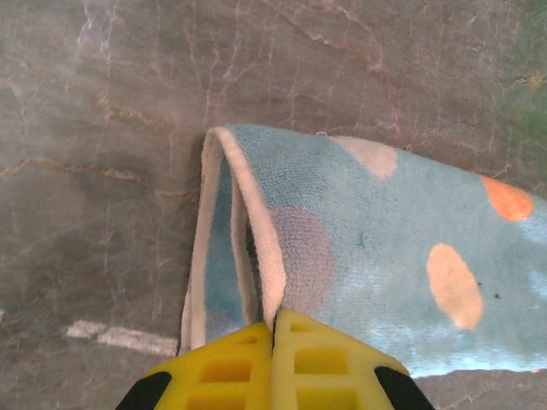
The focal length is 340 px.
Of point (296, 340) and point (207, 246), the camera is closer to point (296, 340).
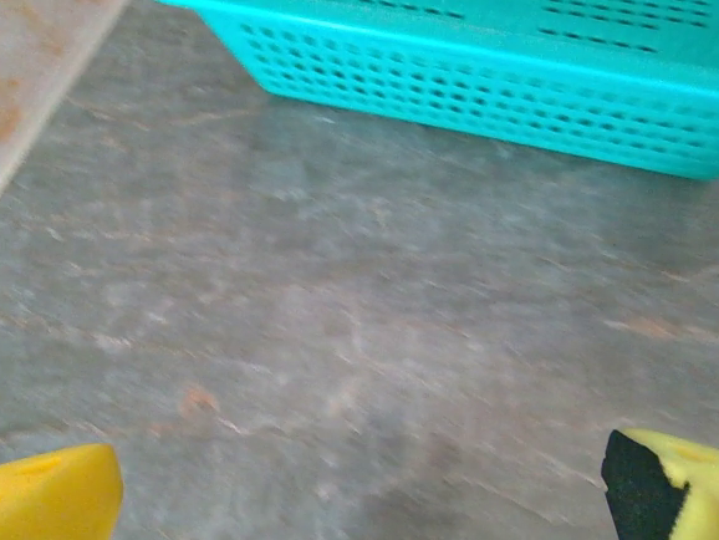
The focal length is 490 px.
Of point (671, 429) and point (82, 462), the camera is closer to point (82, 462).
